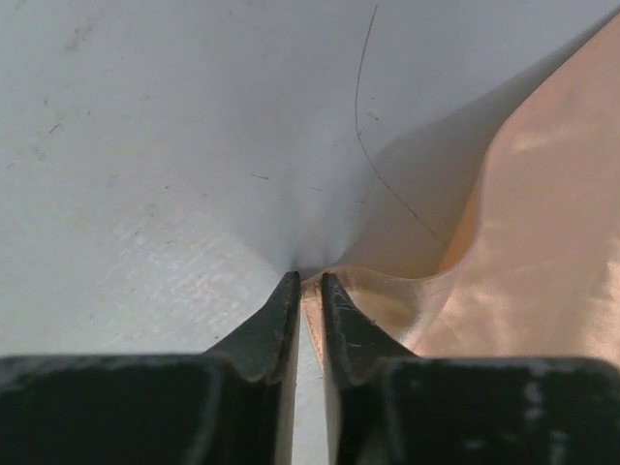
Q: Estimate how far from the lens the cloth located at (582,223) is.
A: Looking through the camera, the cloth located at (582,223) is about 6.1 in away.
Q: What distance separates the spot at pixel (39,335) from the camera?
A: In this image, the depth of the spot at pixel (39,335) is roughly 5.9 in.
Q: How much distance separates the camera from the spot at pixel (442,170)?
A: The spot at pixel (442,170) lies at roughly 5.5 in from the camera.
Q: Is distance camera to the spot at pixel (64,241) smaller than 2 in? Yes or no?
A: no
